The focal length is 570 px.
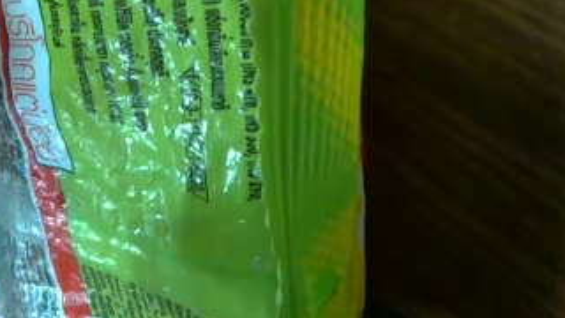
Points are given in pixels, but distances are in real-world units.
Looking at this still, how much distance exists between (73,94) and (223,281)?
0.038 meters

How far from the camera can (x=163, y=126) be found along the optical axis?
80 mm

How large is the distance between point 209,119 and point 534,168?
0.048m

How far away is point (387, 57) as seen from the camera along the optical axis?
97 millimetres

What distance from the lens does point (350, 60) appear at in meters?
0.075

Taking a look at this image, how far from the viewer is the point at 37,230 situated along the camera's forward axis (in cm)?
10.7

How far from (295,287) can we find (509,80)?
4.3 cm

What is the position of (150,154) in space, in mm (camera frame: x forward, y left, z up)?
(83, 19, 1)

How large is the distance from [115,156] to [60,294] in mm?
38

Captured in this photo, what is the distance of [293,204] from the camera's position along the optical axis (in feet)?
0.247

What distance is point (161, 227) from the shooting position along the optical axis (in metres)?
0.086

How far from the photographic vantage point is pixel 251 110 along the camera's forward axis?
0.234 ft

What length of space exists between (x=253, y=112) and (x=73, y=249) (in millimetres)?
52

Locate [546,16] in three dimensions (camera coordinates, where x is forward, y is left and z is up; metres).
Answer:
(0.084, -0.035, 0.019)

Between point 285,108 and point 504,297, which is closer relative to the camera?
point 285,108

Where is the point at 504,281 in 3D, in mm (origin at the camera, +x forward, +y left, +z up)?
(97, -33, -19)

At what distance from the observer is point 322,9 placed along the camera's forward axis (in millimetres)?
70

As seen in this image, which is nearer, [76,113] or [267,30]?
[267,30]

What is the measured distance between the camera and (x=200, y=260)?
84 millimetres
